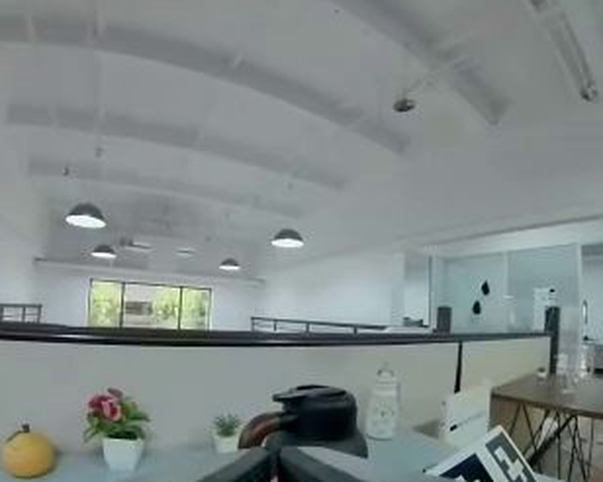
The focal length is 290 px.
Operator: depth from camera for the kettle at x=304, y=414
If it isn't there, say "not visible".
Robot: 0.30 m
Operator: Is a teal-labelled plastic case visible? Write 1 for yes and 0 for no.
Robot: 0
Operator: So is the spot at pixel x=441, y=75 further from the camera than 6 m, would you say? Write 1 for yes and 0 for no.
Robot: 0
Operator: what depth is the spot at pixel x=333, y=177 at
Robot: 5.42 m
